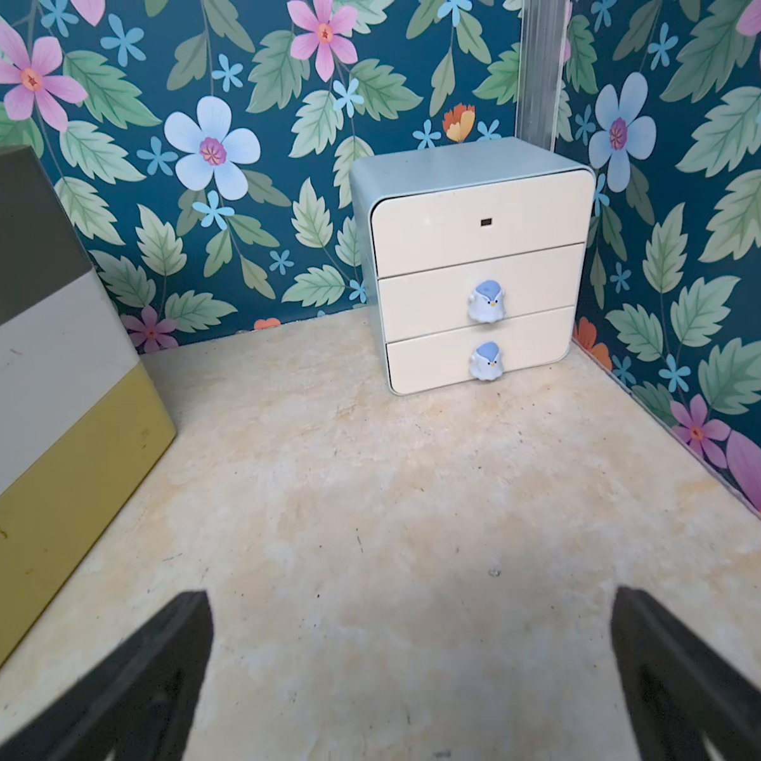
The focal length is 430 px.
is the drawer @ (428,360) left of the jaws no
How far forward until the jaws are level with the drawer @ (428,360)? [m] 0.28 m more.
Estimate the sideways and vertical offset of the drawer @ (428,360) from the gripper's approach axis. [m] The gripper should go 0.02 m right and 0.07 m down.
